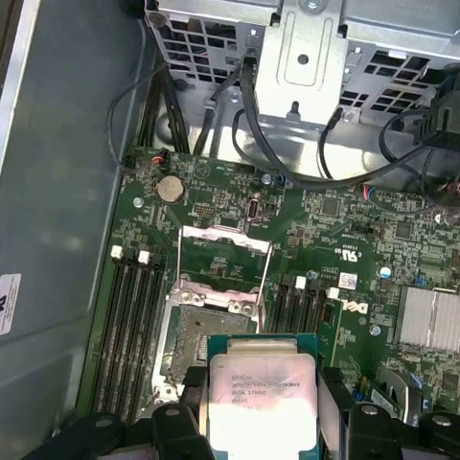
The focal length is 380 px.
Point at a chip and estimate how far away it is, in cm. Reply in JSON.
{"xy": [403, 227], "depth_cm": 28.9}
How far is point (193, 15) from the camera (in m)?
0.223
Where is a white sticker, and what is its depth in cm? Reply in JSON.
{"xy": [8, 289], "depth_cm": 18.1}
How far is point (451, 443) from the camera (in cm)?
9.7
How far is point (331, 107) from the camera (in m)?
0.214
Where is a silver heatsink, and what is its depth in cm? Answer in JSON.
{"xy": [431, 315], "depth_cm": 27.5}
